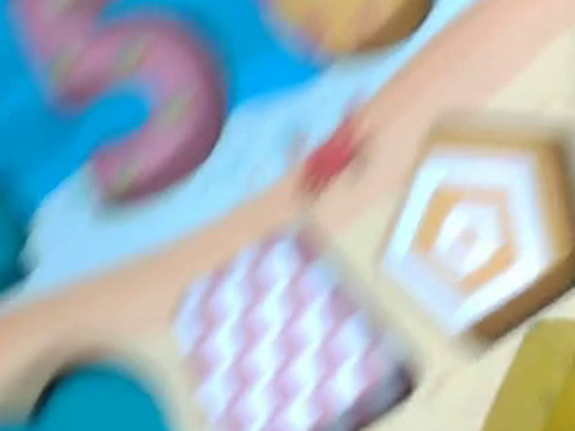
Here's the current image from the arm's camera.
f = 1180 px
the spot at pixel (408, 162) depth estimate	25.2 cm
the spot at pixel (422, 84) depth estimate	25.4 cm
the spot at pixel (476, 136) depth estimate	25.7 cm
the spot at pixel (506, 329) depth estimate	25.5 cm
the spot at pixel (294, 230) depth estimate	24.3 cm
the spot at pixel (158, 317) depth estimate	23.3 cm
